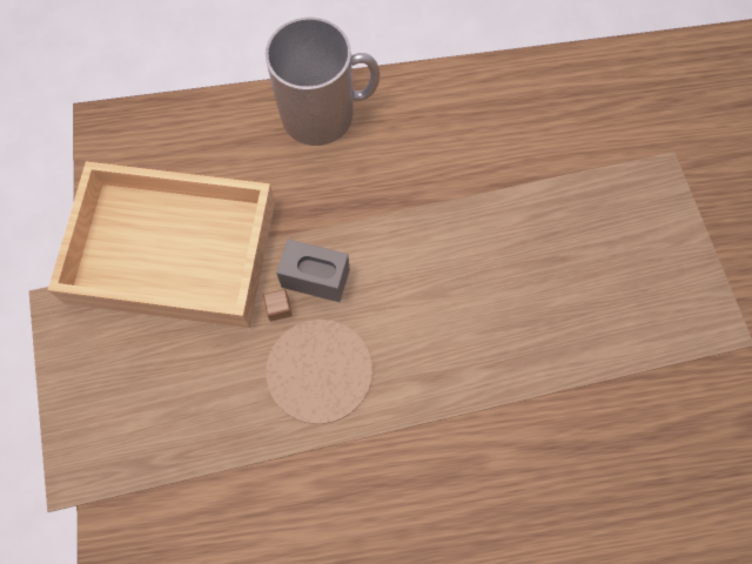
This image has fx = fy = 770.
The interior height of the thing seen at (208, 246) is 33 millimeters.
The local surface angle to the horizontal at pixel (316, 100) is 90°.
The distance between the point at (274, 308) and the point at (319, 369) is 72 millimeters.
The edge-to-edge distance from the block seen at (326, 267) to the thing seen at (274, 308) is 6 millimeters.
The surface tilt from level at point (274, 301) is 0°.
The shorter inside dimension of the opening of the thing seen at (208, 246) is 121 millimeters.
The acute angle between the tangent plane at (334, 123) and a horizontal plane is 88°.
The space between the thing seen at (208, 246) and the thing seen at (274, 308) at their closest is 10 millimeters.
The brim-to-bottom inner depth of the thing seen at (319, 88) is 104 millimeters.
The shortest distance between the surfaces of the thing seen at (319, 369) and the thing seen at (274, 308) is 10 millimeters.
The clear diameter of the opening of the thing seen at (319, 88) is 76 millimeters.
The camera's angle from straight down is 20°.
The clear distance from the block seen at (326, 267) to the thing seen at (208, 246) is 23 millimeters.
